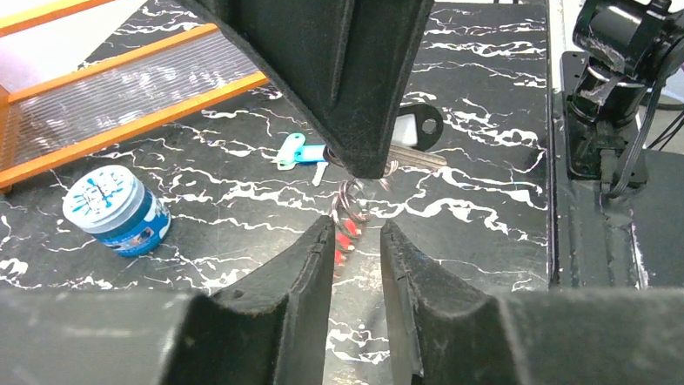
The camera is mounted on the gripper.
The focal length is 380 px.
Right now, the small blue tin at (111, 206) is 0.282 m from the gripper tips.
